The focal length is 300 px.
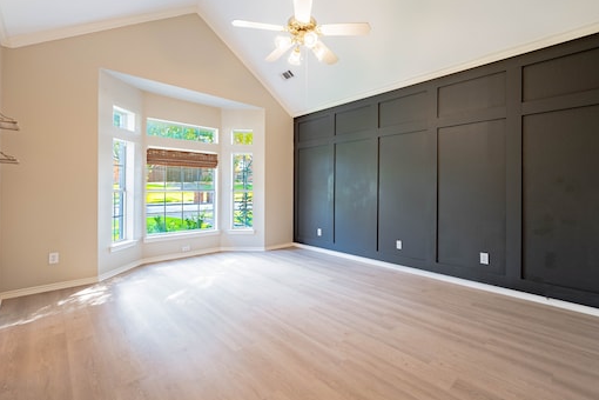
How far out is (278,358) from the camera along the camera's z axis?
2.31 metres

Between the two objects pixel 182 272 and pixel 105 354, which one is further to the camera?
pixel 182 272

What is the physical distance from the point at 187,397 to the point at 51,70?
4.13 meters

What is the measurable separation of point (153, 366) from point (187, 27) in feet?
15.8

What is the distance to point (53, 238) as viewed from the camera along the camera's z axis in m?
3.97

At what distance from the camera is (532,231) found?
10.8 ft

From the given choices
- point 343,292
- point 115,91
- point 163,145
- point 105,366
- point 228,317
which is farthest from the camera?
point 163,145

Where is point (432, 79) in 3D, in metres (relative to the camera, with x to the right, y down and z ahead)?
(1.89, -1.70, 4.12)

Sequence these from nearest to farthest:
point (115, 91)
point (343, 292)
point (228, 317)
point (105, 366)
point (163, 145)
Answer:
point (105, 366)
point (228, 317)
point (343, 292)
point (115, 91)
point (163, 145)

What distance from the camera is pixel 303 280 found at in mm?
4178

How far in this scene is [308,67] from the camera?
504cm

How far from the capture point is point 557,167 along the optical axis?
3098 millimetres

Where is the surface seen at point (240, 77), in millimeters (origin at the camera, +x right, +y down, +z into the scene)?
(-1068, -2266, 5601)

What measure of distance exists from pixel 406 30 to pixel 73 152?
450 cm

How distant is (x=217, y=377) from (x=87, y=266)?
121 inches

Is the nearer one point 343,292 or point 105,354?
point 105,354

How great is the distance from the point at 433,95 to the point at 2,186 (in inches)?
213

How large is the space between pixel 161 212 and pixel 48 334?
9.37ft

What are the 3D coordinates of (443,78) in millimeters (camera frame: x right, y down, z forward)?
(1987, -1673, 4001)

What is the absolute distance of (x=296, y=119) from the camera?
644cm

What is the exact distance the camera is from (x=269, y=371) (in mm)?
2150

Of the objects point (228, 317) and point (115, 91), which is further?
point (115, 91)

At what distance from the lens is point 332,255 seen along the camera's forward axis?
5.63m
